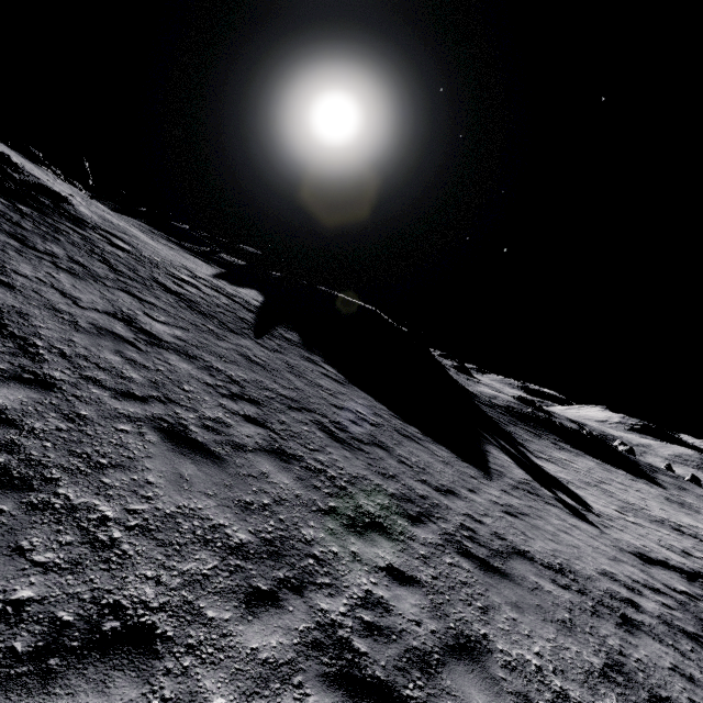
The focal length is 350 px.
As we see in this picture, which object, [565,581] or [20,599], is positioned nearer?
[20,599]

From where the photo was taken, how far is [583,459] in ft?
109

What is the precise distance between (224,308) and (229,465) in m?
12.4

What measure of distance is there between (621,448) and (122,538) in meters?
96.3

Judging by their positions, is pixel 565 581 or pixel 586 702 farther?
pixel 565 581

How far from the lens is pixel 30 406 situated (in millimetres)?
4719

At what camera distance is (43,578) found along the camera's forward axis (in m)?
2.99

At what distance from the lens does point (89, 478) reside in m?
4.15

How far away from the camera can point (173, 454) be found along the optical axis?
5293mm

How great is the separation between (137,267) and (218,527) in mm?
14620

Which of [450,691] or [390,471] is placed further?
[390,471]

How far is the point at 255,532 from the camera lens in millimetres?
4680

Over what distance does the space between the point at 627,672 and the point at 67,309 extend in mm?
12733

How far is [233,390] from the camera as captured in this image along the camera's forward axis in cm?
859

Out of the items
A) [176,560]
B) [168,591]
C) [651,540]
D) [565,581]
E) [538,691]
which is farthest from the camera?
[651,540]

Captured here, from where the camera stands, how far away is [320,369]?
15219mm

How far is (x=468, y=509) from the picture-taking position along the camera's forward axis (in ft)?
29.7

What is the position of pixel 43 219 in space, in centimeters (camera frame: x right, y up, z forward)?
(-1290, 554, 1471)

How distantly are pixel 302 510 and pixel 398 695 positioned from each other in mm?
2608

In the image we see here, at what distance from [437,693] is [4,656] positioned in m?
3.87

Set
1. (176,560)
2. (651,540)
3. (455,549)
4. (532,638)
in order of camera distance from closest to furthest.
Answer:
(176,560) → (532,638) → (455,549) → (651,540)

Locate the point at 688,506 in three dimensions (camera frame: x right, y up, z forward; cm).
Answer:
(2911, -1344, 3039)

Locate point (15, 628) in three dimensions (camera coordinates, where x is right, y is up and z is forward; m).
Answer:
(-2.49, -2.06, 2.61)
